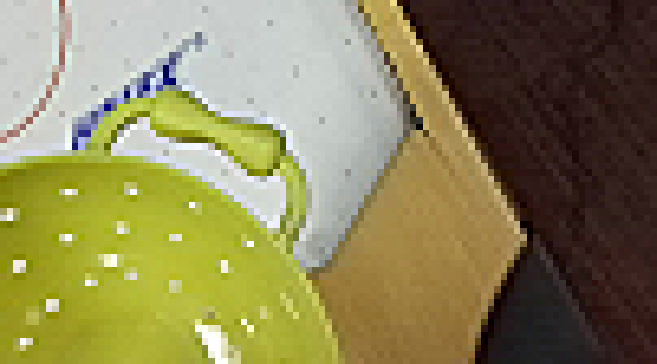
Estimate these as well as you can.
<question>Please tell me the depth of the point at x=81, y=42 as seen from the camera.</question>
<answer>The image puts the point at x=81, y=42 at a depth of 11.7 in.</answer>
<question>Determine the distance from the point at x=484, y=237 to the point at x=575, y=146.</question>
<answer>Going straight from the point at x=484, y=237 to the point at x=575, y=146 covers 30.5 in.</answer>
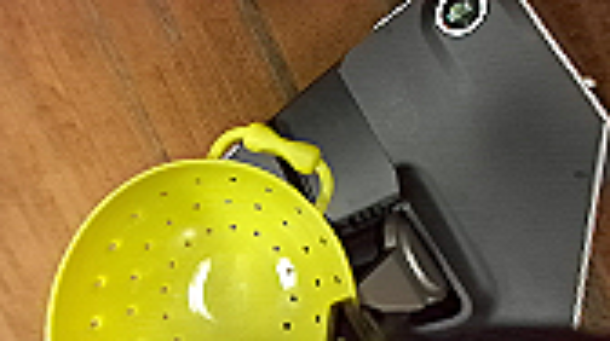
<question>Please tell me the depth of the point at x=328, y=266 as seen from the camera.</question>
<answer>The image puts the point at x=328, y=266 at a depth of 5.7 in.</answer>
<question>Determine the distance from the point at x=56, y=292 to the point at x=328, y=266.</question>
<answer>Going straight from the point at x=56, y=292 to the point at x=328, y=266 covers 4.3 in.</answer>
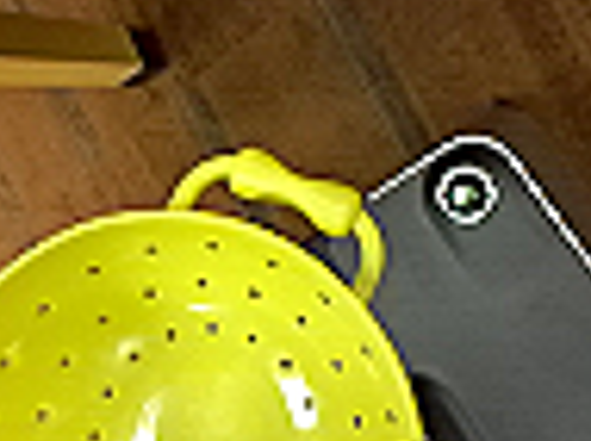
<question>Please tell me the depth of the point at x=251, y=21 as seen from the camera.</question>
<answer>The image puts the point at x=251, y=21 at a depth of 36.5 in.</answer>
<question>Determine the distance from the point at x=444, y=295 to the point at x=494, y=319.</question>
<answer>Going straight from the point at x=444, y=295 to the point at x=494, y=319 covers 2.1 in.</answer>
